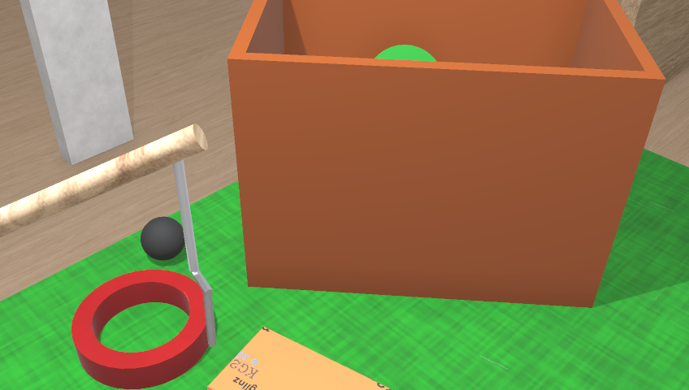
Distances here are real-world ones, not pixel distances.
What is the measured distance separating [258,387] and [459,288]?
22.3 centimetres

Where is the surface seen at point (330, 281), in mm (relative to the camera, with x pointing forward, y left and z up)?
(615, 12, -75)

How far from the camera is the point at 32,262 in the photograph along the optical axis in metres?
1.692

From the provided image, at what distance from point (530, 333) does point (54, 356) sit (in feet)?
1.262

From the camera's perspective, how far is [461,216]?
22.15 inches

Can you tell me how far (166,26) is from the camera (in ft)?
9.135

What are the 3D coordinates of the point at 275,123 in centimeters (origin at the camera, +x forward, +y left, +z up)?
(52.3, 5.1, 5.3)

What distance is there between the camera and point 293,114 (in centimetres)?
51.7

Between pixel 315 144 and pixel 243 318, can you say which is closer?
pixel 315 144

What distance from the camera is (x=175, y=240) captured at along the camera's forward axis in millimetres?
632

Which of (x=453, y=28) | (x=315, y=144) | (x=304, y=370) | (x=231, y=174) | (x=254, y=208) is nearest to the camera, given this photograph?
(x=304, y=370)

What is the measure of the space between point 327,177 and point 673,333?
0.317 metres

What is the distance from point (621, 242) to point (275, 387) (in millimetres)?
393

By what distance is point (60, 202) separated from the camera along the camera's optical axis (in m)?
0.225

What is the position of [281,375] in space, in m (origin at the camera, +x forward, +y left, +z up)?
(0.461, 0.041, -0.117)

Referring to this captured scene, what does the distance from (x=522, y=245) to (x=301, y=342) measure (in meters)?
0.196

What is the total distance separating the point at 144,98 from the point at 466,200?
1.953 m

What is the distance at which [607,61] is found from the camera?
22.58 inches

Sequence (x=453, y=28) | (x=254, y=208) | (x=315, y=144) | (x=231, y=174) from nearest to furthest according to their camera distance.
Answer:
(x=315, y=144)
(x=254, y=208)
(x=453, y=28)
(x=231, y=174)

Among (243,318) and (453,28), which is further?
(453,28)

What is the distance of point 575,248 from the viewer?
22.59 inches

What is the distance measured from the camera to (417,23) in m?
0.668
